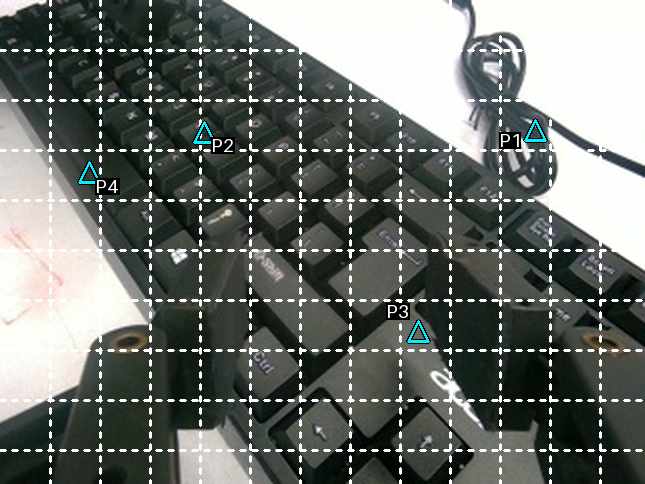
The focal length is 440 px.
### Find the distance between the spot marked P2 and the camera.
Roughly 18.0 centimeters.

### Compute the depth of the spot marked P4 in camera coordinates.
The spot marked P4 sits about 17.1 centimeters away.

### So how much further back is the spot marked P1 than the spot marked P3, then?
Estimated 5.1 centimeters.

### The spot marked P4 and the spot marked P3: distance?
approx 13.9 centimeters

